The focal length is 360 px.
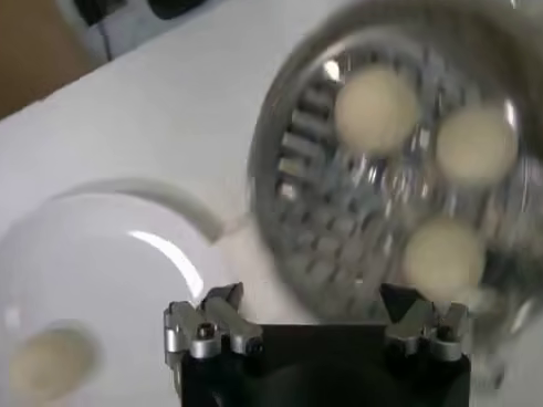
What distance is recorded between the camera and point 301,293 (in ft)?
1.066

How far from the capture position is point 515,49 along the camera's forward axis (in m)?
0.287

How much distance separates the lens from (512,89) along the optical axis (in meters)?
0.311

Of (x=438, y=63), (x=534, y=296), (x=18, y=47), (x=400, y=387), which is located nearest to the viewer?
(x=400, y=387)

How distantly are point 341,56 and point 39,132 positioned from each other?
37.4cm

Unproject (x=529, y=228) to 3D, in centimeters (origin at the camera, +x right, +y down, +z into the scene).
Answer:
(24.2, 2.3, 32.2)

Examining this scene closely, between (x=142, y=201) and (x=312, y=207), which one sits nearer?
(x=312, y=207)

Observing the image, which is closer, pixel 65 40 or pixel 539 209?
pixel 539 209

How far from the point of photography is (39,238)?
1.466 ft

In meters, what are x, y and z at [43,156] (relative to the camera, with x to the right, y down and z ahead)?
(-0.276, -0.057, 0.458)

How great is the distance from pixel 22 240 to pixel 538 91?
56.1cm

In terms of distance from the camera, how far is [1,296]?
45.7 centimetres

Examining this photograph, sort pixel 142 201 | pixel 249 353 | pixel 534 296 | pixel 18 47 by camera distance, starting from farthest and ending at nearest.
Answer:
1. pixel 18 47
2. pixel 142 201
3. pixel 534 296
4. pixel 249 353

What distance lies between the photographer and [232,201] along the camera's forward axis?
1.567 ft

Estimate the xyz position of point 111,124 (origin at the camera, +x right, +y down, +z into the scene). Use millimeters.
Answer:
(-198, -98, 463)

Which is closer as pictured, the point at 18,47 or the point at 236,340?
the point at 236,340

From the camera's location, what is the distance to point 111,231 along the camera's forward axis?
0.455m

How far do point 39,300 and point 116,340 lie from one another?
0.104 meters

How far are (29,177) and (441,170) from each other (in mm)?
473

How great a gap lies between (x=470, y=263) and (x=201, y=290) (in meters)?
0.307

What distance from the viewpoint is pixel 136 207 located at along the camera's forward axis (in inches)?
17.42

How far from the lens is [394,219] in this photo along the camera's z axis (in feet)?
1.118

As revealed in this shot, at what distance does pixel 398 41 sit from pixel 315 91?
83 mm
